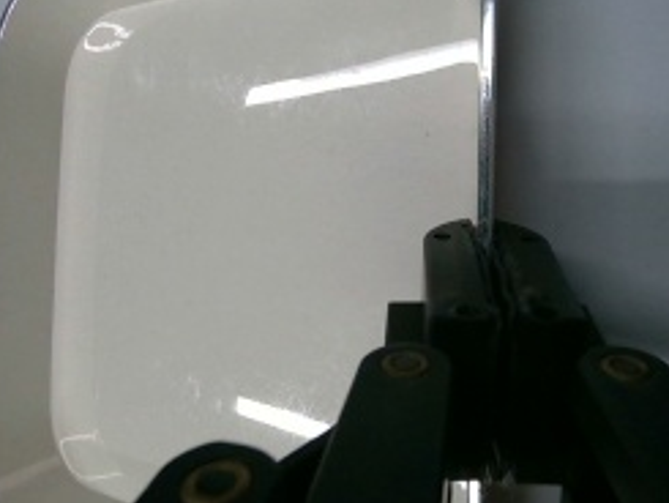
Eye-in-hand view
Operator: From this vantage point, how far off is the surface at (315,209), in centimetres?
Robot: 12.0 cm.
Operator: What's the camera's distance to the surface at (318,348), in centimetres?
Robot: About 11.9 cm from the camera.
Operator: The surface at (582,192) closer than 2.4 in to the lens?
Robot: nope
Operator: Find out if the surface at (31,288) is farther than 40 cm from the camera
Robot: nope
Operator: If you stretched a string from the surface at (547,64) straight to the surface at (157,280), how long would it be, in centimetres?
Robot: Just about 11.5 cm.
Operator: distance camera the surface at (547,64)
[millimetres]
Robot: Estimated at 105 mm.
